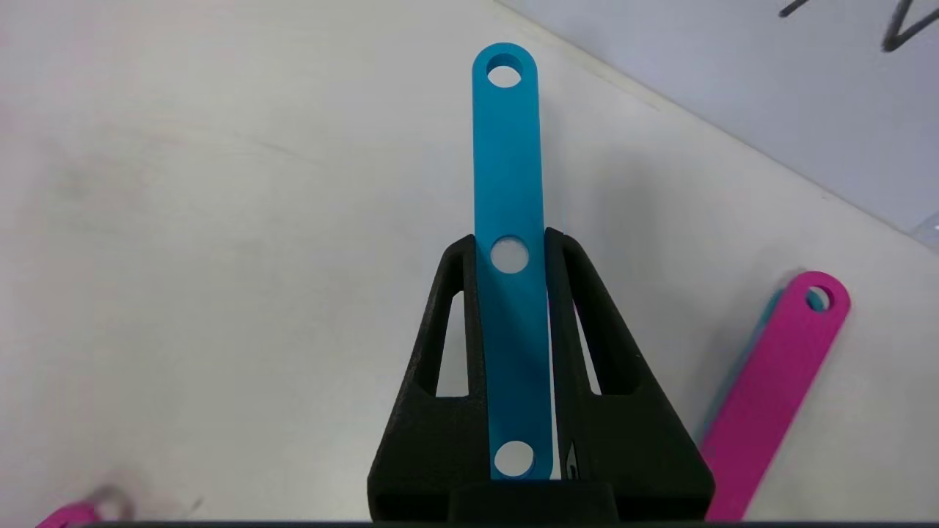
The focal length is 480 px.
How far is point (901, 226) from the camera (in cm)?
17.3
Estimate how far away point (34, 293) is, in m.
0.184
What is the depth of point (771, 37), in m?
0.163
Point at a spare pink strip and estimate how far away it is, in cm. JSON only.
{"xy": [777, 380], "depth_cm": 15.5}
